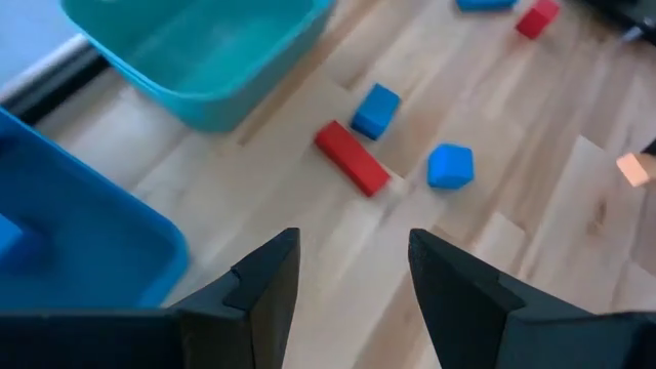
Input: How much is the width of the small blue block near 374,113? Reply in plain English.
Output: Probably around 0.030 meters.
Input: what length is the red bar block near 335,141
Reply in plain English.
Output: Around 0.073 meters, longest side.
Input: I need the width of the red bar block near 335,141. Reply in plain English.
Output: Roughly 0.026 meters.
